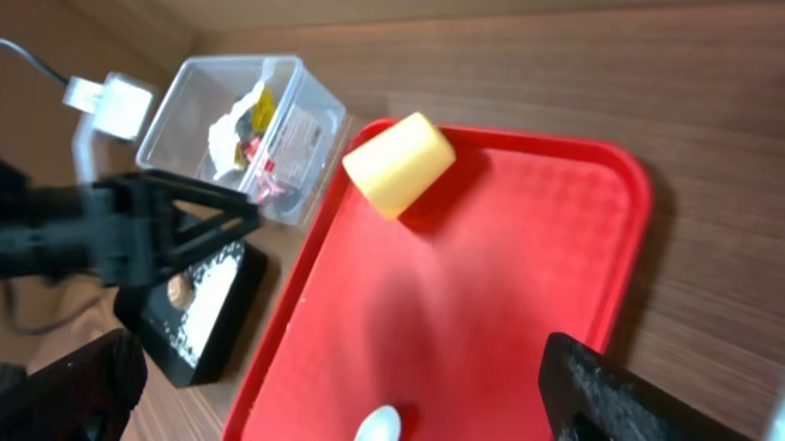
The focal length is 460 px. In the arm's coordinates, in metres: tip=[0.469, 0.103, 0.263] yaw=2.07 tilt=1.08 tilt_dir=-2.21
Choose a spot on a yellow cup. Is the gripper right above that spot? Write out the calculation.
Yellow cup: pixel (396, 164)
Where the gripper would land: (606, 408)
Gap right in the image: about -0.108 m
Gap up in the image: about 0.192 m
Image right, in the arm's axes = (cos(yaw), sin(yaw)) = (cos(2.07), sin(2.07)) = (-0.479, 0.878)
Image up, in the arm's axes = (-sin(yaw), cos(yaw)) = (-0.878, -0.479)
Move = gap right * image right + gap up * image up = -0.108 * (-0.479, 0.878) + 0.192 * (-0.878, -0.479) = (-0.117, -0.187) m
New position = tip + move = (0.469, 0.103) + (-0.117, -0.187) = (0.352, -0.084) m
Distance to move = sqrt((-0.117)^2 + (-0.187)^2) = 0.221 m
Lined up (within 0.02 m)? 0.221 >= 0.02, so no
